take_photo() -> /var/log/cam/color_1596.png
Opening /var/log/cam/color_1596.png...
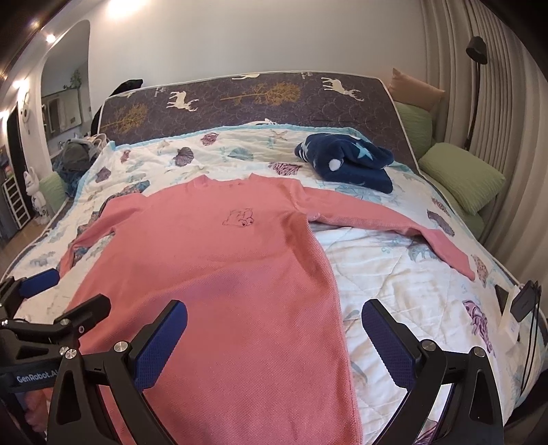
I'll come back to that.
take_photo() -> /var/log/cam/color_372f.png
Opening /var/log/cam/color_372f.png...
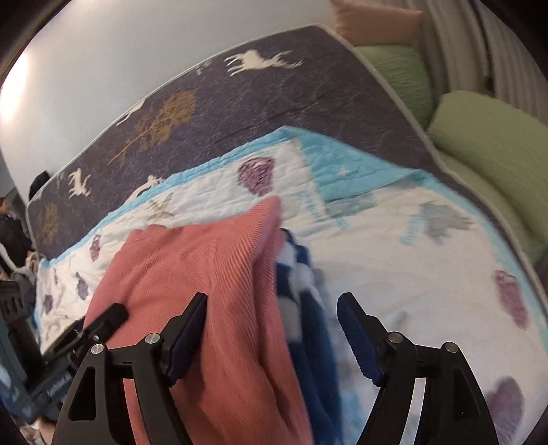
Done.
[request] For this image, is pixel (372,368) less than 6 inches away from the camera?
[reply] Yes.
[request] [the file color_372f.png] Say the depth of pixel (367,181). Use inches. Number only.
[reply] 15.5
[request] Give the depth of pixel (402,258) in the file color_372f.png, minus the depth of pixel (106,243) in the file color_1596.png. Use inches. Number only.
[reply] -3.5
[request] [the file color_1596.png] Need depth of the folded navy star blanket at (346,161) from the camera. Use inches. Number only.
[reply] 17.3
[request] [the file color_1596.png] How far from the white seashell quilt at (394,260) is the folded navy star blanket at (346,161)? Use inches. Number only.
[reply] 10.9
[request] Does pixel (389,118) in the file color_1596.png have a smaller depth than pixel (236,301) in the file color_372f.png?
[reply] No.
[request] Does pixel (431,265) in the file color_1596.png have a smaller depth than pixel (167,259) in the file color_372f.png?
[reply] No.
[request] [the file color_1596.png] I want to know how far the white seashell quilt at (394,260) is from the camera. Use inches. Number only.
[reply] 10.0
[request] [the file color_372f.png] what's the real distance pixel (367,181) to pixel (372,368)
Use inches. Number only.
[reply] 15.8
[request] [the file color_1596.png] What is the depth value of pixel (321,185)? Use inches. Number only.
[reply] 17.4
